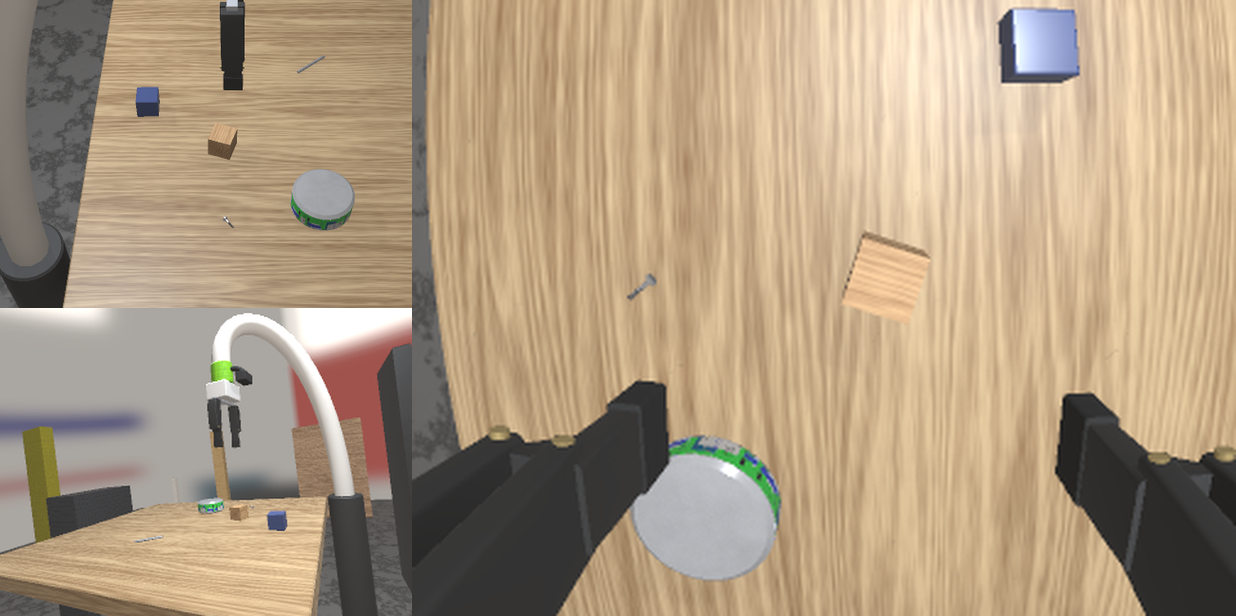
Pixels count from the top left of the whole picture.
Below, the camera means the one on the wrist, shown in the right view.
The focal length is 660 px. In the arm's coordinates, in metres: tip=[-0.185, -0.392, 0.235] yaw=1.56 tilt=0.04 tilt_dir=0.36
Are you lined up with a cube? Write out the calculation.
Cube: pixel (885, 277)
Going straight down, the gripper lands at: (864, 306)
Gap right in the image: about 0.009 m
Gap up in the image: about 0.015 m
Image right, in the arm's axes = (cos(yaw), sin(yaw)) = (cos(1.56), sin(1.56)) = (0.011, 1.000)
Image up, in the arm's axes = (-sin(yaw), cos(yaw)) = (-1.000, 0.011)
Move = gap right * image right + gap up * image up = 0.009 * (0.011, 1.000) + 0.015 * (-1.000, 0.011) = (-0.015, 0.009) m
Target = tip + move = (-0.185, -0.392) + (-0.015, 0.009) = (-0.200, -0.383) m
Length of the move = sqrt((-0.015)^2 + 0.009^2) = 0.017 m
Lined up (within 0.02 m)? 0.017 < 0.02, so yes
